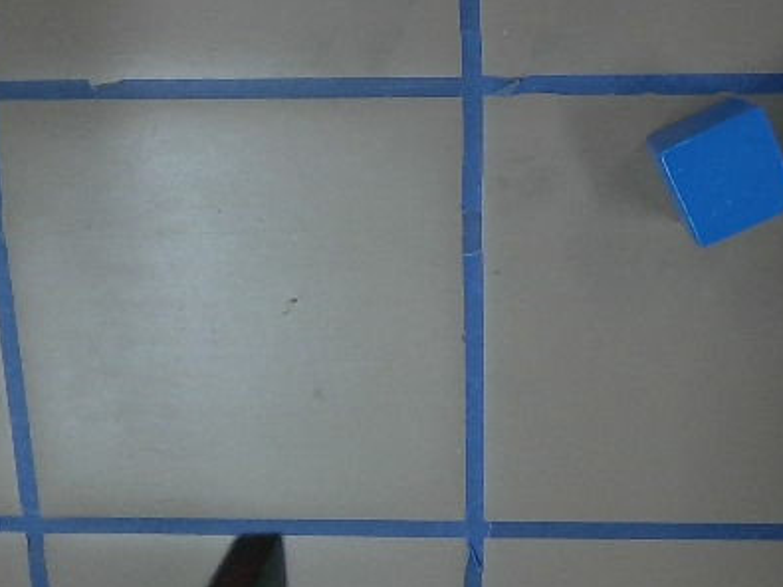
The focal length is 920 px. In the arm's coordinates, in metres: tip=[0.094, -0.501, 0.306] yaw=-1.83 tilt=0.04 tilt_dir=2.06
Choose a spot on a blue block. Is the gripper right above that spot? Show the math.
Blue block: pixel (722, 165)
Where the gripper would land: (536, 243)
Gap right in the picture ≈ 0.083 m
Gap up in the picture ≈ 0.043 m
Picture right, in the arm's axes = (cos(yaw), sin(yaw)) = (cos(-1.83), sin(-1.83)) = (-0.256, -0.967)
Picture up, in the arm's axes = (-sin(yaw), cos(yaw)) = (0.967, -0.256)
Move = gap right × picture right + gap up × picture up = 0.083 × (-0.256, -0.967) + 0.043 × (0.967, -0.256) = (0.020, -0.091) m
Goal = tip + move = (0.094, -0.501) + (0.020, -0.091) = (0.114, -0.592) m
Distance to move = √(0.020² + (-0.091)²) = 0.093 m
Lined up (within 0.02 m)? 0.093 ≥ 0.02, so no
